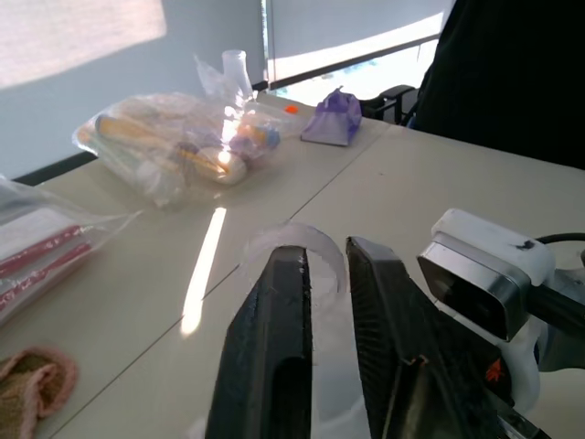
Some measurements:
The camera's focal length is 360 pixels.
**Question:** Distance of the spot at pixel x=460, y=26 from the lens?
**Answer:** 26.4 inches.

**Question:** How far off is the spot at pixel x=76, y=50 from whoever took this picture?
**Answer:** 27.3 inches.

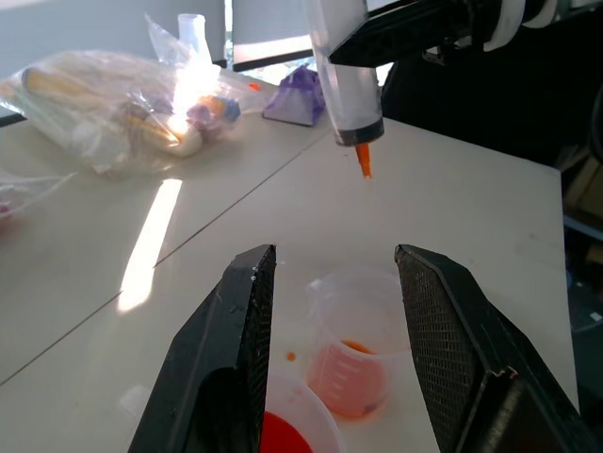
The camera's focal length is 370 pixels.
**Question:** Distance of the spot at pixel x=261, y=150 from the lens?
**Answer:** 22.5 inches.

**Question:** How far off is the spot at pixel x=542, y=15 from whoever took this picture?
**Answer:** 8.5 inches.

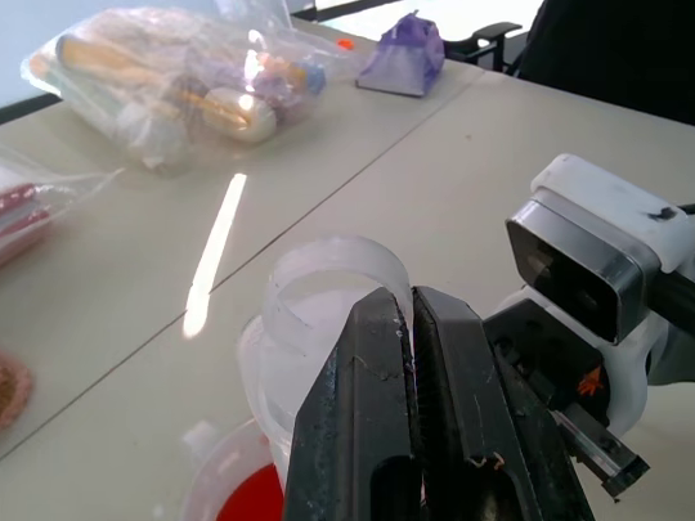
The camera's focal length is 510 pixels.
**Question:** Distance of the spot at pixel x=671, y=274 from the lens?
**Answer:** 5.7 inches.

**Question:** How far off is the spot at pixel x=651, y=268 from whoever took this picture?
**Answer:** 5.5 inches.

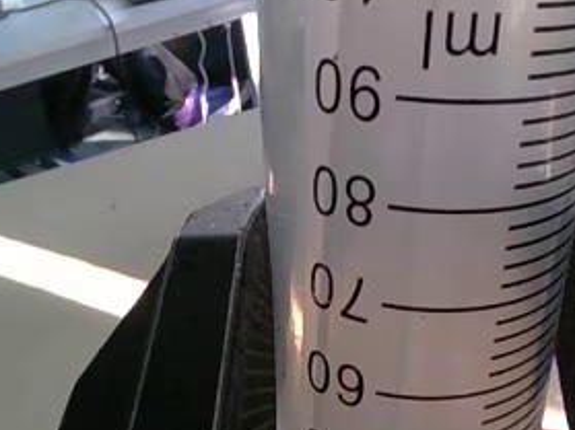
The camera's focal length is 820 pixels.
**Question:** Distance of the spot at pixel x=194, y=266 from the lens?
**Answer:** 2.9 inches.

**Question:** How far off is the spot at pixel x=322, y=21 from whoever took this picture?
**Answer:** 2.6 inches.

